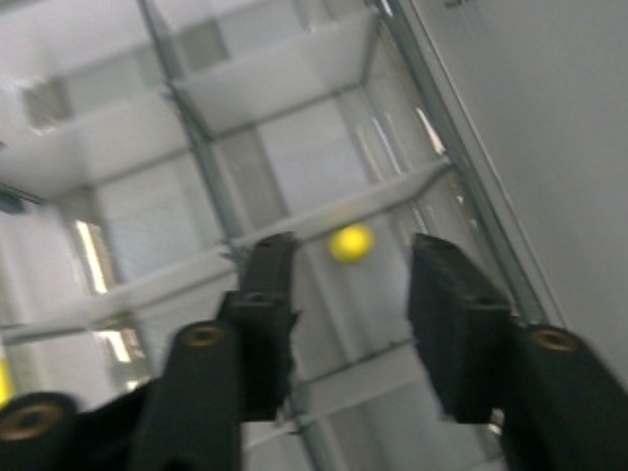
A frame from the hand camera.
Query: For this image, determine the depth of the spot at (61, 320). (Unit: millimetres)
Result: It's about 116 millimetres away.
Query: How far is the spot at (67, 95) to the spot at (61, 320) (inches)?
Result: Around 3.6 inches.
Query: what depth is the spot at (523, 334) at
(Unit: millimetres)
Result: Looks like 65 millimetres.
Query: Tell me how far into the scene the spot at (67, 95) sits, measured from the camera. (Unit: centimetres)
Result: I'd estimate 16.1 centimetres.
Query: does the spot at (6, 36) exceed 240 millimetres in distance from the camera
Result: nope
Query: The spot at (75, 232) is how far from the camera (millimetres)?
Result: It's about 154 millimetres away.
